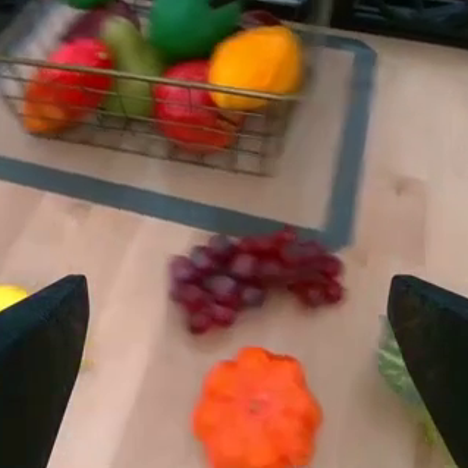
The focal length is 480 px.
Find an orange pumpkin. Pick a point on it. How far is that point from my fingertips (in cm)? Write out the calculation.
Where the fingertips would meet: pixel (238, 300), depth ≈ 11.0 cm
Orange pumpkin: pixel (257, 411), depth ≈ 26.7 cm
Forward = object depth − fingertip depth = 26.7 − 11.0 = 15.7 cm
Right of the fingertips ≈ 2.6 cm
Down from the fingertips ≈ 9.0 cm
Distance = √(forward² + right² + down²) = √(15.7² + 2.6² + 9.0²) = 18.3 cm
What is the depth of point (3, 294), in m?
0.34
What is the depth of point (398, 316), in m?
0.10
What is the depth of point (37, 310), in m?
0.09
